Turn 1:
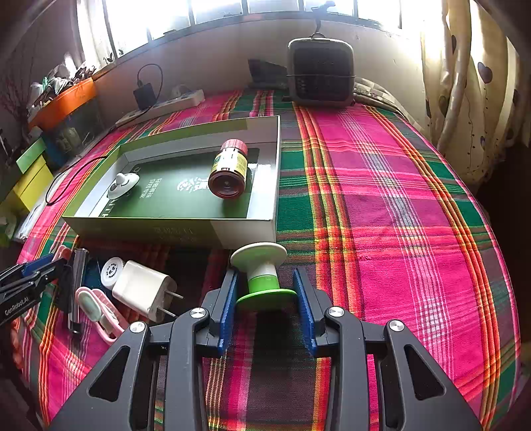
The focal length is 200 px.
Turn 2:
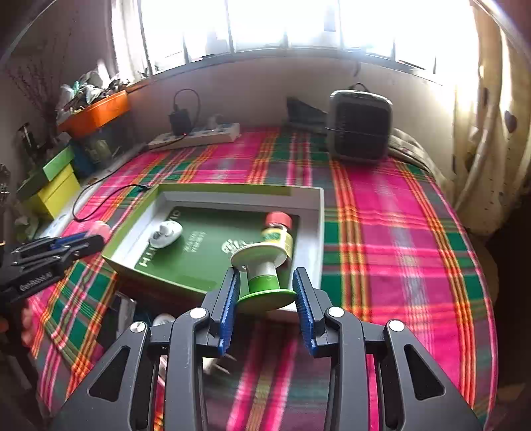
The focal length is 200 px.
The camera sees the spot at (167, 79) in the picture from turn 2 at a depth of 44.4 cm.
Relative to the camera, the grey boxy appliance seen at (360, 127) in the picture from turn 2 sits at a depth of 29.1 cm.
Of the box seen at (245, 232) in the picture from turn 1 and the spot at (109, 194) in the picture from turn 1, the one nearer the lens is the box seen at (245, 232) in the picture from turn 1.
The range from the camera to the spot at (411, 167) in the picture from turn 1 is 19.1 cm.
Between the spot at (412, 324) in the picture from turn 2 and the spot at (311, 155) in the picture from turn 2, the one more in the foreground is the spot at (412, 324) in the picture from turn 2.
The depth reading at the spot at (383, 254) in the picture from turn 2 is 20.1 cm.
